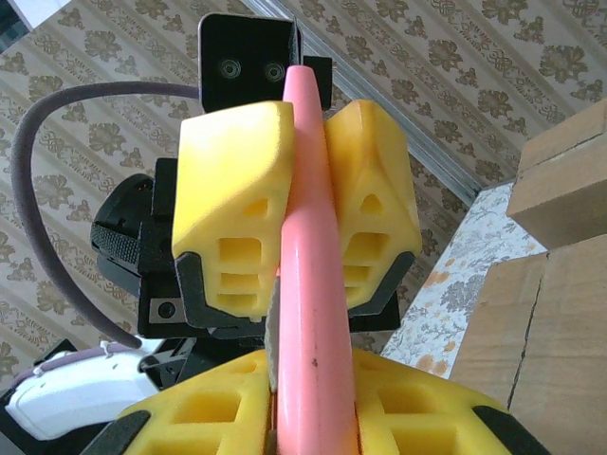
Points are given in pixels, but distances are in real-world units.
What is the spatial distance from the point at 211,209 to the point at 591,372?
0.25 meters

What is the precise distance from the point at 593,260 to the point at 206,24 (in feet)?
0.98

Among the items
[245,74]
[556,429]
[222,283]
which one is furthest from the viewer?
[556,429]

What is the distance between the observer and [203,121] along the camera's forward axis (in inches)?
3.34

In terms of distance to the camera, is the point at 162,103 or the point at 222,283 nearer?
the point at 222,283

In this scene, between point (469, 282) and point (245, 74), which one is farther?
point (469, 282)

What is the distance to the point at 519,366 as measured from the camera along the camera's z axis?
0.26 m

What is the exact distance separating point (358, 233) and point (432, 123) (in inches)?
33.64

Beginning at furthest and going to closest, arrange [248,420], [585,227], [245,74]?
[585,227] > [245,74] > [248,420]

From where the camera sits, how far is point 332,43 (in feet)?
2.80

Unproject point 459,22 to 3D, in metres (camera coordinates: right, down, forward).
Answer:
(0.262, -0.350, 0.626)

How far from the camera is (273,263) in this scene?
88 millimetres

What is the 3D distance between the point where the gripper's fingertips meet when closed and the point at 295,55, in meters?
0.12

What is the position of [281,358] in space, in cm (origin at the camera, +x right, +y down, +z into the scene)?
(-0.4, 2.2, 6.2)

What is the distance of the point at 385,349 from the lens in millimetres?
751

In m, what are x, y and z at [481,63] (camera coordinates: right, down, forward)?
(0.316, -0.296, 0.661)

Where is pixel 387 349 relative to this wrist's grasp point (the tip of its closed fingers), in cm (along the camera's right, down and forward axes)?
(16.2, 21.0, 65.1)

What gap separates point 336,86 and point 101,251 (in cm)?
78.9

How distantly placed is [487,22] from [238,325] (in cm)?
68.3

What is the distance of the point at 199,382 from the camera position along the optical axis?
75 mm

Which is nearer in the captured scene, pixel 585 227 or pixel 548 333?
pixel 548 333

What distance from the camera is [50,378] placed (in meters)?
0.32

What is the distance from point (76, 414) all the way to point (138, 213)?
220mm

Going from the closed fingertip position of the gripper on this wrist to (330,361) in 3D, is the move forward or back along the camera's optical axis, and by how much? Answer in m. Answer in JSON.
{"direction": "back", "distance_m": 0.034}

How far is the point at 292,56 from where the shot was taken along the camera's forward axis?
6.14 inches

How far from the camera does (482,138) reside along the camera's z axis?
79.8 cm

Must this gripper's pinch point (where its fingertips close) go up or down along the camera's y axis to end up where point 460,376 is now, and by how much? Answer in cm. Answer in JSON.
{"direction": "down", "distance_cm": 8.9}
